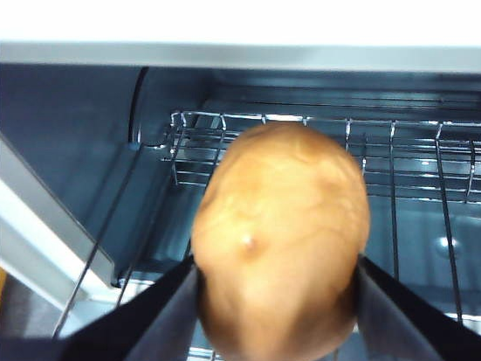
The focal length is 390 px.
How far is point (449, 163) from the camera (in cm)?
27.0
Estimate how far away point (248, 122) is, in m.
0.291
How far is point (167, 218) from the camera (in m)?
0.255
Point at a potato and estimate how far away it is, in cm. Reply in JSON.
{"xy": [279, 243], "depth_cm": 10.5}
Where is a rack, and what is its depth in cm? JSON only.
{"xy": [450, 190], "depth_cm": 25.8}
